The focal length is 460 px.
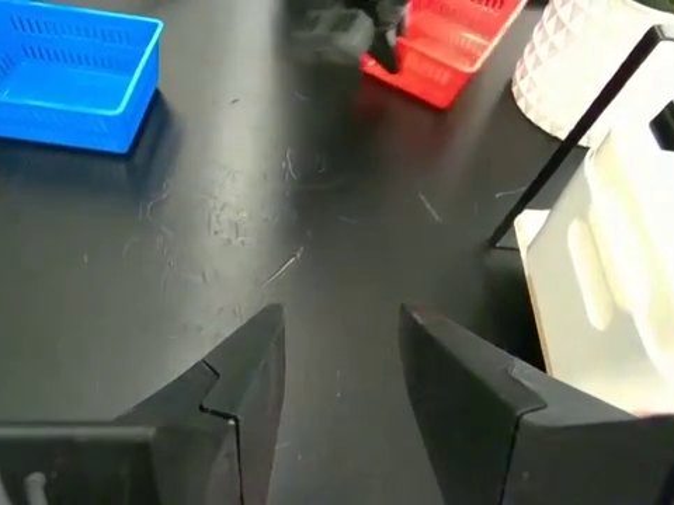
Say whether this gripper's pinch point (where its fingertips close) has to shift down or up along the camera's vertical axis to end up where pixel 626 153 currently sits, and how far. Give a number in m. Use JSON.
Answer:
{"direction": "up", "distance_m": 0.063}

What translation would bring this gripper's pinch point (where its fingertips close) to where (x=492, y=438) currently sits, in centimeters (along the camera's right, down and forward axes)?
(1.9, 0.8, -4.3)

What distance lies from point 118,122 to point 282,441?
0.799 feet

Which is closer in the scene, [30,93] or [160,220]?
[160,220]

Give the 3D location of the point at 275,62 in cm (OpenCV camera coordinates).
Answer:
(-5.9, -18.3, 43.8)

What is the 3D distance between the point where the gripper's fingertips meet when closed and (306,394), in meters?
0.187

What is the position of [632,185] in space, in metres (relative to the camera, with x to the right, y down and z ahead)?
(0.128, -0.029, 0.206)

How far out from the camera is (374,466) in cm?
26.7

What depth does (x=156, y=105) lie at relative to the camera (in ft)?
1.276

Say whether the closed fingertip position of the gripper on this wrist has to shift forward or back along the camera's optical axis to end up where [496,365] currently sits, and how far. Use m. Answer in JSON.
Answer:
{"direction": "back", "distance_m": 0.036}

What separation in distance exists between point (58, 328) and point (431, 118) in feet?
1.131

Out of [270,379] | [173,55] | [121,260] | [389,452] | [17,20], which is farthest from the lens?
[173,55]

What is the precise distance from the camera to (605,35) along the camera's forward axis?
0.349 metres

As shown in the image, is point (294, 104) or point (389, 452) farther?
point (294, 104)

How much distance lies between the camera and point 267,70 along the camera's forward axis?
0.430 metres

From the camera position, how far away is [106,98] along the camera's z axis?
0.382 metres

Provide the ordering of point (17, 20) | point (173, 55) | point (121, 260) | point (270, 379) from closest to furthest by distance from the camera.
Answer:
point (270, 379)
point (121, 260)
point (17, 20)
point (173, 55)

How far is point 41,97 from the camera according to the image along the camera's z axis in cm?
37.3

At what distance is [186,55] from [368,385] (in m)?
0.345

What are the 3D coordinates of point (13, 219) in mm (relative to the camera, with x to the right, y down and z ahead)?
(-234, -24, 314)

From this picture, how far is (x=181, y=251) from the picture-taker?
32.0 centimetres

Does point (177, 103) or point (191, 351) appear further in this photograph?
point (177, 103)

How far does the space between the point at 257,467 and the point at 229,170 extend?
31.5cm

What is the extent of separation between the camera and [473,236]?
0.361 meters

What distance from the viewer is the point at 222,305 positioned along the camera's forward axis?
304 mm

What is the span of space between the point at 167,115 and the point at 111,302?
0.578ft

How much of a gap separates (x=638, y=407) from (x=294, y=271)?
0.680 feet
